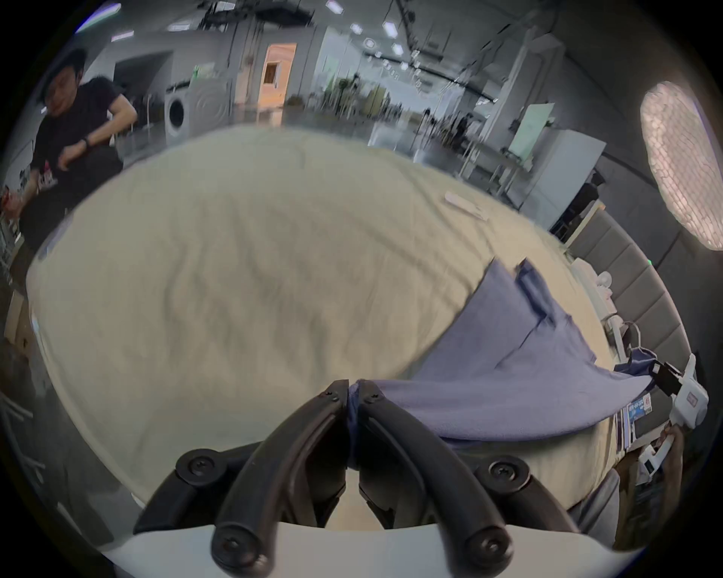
[INFO] farther from viewpoint the spot at (459, 282) vs the spot at (347, 180): The spot at (347, 180).
[INFO] the spot at (541, 248) distance from viewpoint: 61.9 cm.
[INFO] the spot at (347, 180) / the spot at (446, 167) distance: 371.5 cm.
[INFO] viewer distance to the spot at (401, 166): 66.3 cm.
[INFO] the spot at (240, 333) → the spot at (541, 248) length: 93.6 cm.
[INFO] the spot at (451, 289) observed depth: 29.7 cm.
[INFO] the spot at (446, 167) observed depth: 322.6 cm.
